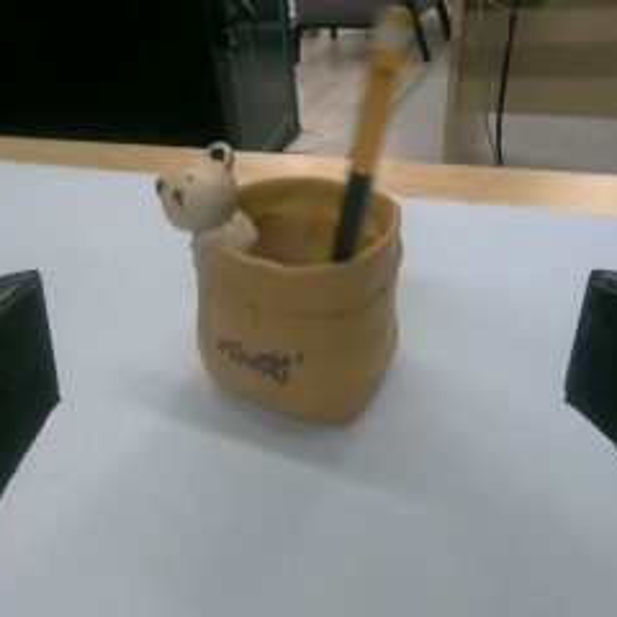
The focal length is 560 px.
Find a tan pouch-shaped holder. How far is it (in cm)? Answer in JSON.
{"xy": [296, 317], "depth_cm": 19.3}
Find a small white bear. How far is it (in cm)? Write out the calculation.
Position in the image: (199, 188)
Edge pixels: (166, 215), (238, 194)
Apparent size = √((238 − 166)² + (215 − 194)²) = 75 px
True size ≈ 2.6 cm
Distance from the camera = focal length × true size ÷ apparent size = 560 × 2.6 ÷ 75 = 19.4 cm
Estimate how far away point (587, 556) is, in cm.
17.0
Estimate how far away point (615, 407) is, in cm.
8.3
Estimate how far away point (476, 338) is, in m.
0.256
